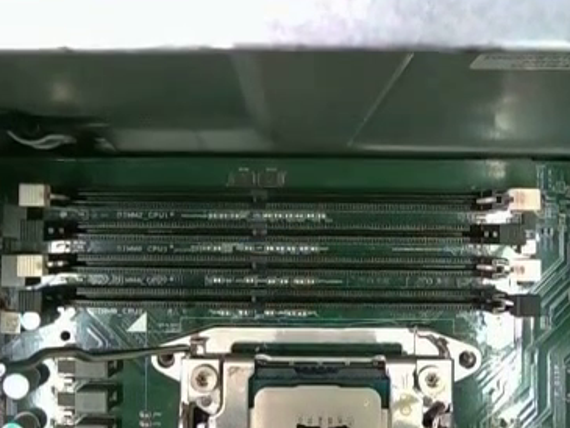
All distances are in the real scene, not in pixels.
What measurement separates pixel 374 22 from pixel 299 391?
154mm

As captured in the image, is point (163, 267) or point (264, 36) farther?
point (163, 267)

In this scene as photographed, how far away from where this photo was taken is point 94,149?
192 millimetres

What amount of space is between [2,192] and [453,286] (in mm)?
146

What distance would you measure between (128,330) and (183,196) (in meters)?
0.046

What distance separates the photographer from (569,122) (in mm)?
141

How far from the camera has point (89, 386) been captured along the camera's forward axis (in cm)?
18.9

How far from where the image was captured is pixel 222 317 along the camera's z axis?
194 mm

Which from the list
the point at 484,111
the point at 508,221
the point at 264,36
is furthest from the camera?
the point at 508,221

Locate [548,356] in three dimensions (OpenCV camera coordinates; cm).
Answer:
(8.3, 4.5, 19.4)

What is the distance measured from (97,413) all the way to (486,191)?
139mm

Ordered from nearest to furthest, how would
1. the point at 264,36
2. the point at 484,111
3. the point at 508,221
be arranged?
the point at 264,36 → the point at 484,111 → the point at 508,221

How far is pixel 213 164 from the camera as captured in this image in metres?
0.196

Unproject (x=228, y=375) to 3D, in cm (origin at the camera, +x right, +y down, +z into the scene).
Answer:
(-1.7, 4.9, 18.6)

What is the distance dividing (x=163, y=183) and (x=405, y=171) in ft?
0.251

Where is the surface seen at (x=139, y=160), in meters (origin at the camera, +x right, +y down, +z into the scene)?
(-0.046, -0.017, 0.196)

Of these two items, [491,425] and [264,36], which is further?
[491,425]

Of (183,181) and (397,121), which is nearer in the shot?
(397,121)

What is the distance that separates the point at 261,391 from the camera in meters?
0.186

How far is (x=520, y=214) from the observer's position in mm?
182

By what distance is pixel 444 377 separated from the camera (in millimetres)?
189

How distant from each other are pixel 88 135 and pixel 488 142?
113 millimetres

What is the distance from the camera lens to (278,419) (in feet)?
0.609
